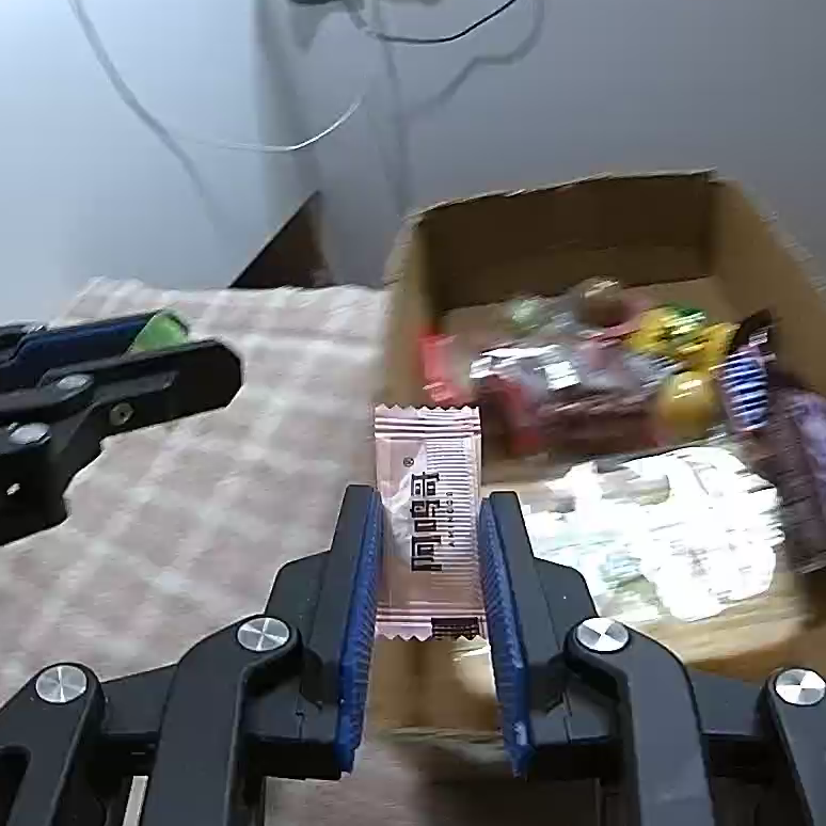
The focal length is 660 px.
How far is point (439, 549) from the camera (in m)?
0.12
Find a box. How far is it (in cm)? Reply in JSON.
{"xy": [687, 234], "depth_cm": 33.2}
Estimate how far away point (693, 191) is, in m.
0.32
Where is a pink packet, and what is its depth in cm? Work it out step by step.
Pixel: (427, 450)
Edge pixels: (426, 408), (429, 638)
Apparent size = √((429 − 426)² + (638 − 408)²) = 230 px
Actual size ≈ 4.6 cm
Distance = focal length × actual size ÷ apparent size = 660 × 4.6 ÷ 230 = 13.2 cm
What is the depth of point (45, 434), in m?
0.11
